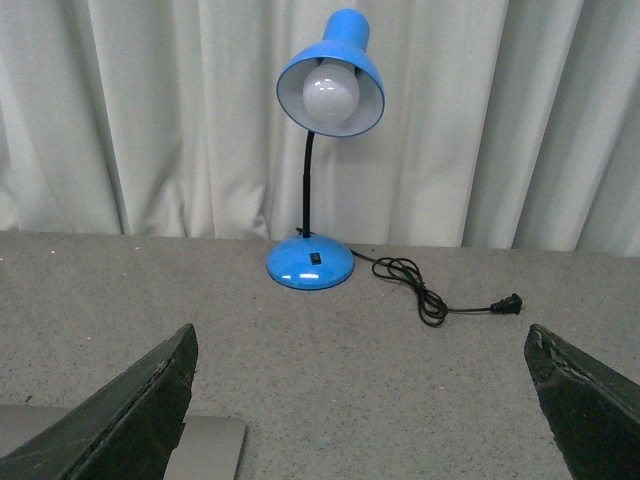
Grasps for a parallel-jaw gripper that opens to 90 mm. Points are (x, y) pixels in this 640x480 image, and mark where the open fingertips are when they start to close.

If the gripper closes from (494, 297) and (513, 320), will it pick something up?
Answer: Yes

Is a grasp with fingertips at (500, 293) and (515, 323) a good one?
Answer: Yes

